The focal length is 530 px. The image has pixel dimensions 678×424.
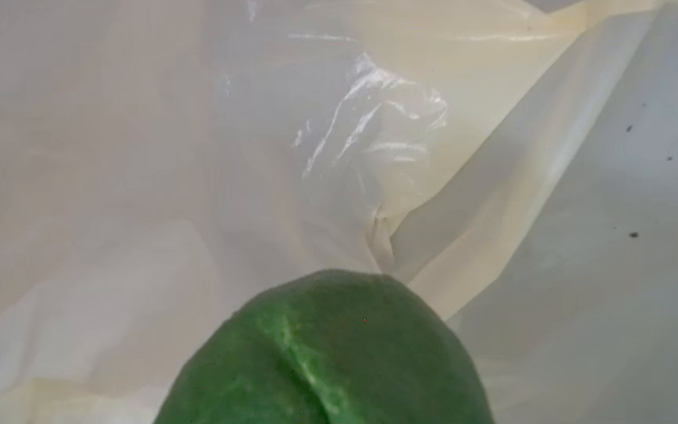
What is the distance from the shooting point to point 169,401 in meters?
0.075

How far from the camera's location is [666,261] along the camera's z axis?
19.8 centimetres

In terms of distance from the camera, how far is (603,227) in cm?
20.5

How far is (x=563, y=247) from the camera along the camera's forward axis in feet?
0.679

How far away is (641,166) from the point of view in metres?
0.205

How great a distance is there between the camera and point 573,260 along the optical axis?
206mm
